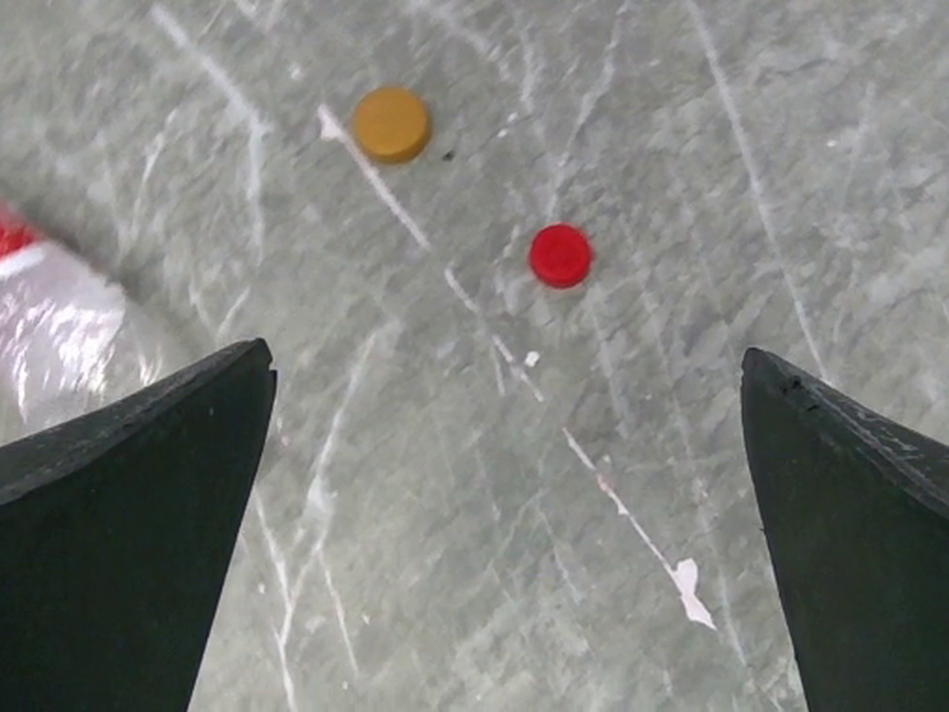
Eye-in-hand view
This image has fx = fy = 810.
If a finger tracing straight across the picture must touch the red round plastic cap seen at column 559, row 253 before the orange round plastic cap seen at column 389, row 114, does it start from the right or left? right
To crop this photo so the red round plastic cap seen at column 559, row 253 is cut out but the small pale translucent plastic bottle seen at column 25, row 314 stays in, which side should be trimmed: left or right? right
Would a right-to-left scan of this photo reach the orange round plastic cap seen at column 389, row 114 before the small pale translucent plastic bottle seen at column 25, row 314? yes
